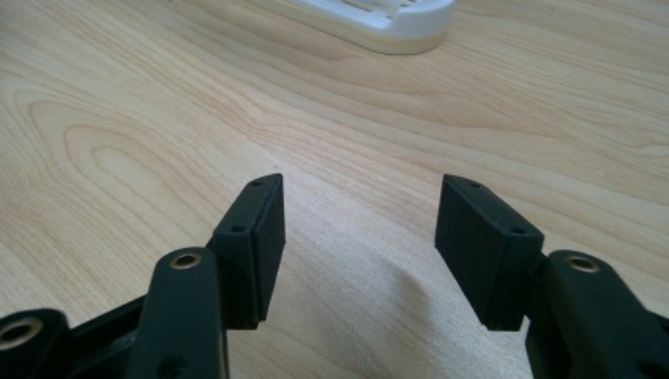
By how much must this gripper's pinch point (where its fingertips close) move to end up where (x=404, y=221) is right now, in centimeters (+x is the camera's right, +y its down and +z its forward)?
(1.9, 0.6, 2.1)

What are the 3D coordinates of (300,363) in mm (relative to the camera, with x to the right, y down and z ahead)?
(-10, 53, 104)

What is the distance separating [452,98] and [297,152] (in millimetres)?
87

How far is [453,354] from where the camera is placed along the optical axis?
0.106 meters

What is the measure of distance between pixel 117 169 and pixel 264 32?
120 mm

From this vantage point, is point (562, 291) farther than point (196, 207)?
No

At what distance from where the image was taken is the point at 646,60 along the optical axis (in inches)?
7.94

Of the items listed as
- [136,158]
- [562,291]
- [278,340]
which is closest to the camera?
[562,291]

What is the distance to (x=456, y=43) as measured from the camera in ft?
0.681

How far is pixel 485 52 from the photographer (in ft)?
0.666

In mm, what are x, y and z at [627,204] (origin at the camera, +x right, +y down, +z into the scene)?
(121, 6, 141)

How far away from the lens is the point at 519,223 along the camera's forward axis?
0.241ft

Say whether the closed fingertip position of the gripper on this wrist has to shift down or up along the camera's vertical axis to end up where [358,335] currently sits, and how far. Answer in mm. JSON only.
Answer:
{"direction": "down", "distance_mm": 40}

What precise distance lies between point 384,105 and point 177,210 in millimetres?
108

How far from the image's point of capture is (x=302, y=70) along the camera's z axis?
18.9 cm

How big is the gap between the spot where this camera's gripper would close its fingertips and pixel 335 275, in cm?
2.6

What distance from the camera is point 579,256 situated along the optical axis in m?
0.068

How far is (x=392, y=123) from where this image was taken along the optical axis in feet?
0.543

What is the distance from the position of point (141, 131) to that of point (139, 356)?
137 millimetres

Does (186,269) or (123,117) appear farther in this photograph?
(123,117)

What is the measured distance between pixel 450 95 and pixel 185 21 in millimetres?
170

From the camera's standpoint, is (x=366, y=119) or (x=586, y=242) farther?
(x=366, y=119)

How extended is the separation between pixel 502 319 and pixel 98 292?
0.406 ft

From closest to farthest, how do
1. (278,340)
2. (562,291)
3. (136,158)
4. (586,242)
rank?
(562,291), (278,340), (586,242), (136,158)

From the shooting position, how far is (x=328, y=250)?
0.414 feet

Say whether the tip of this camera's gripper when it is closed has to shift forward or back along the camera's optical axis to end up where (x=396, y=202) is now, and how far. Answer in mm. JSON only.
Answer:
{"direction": "forward", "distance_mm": 26}

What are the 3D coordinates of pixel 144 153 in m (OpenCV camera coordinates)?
(-0.084, -0.016, 0.152)
